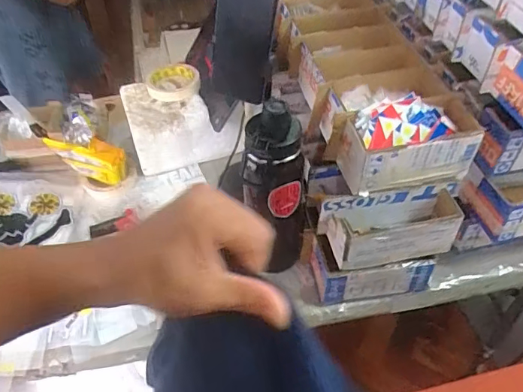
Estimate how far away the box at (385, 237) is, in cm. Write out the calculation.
Edge pixels: (329, 245), (464, 216)
Real span ≈ 18.0 cm
Span in the image = √((464 − 329)² + (245 − 216)²) = 138 px
Focal length ≈ 480 px
Depth = focal length × real span ÷ span in the image = 480 × 18.0 ÷ 138 = 62.6 cm
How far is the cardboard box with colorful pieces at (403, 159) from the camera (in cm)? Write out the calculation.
Edge pixels: (336, 161), (483, 131)
Real span ≈ 19.2 cm
Span in the image = √((483 − 336)² + (161 − 131)²) = 150 px
Depth = focal length × real span ÷ span in the image = 480 × 19.2 ÷ 150 = 61.4 cm
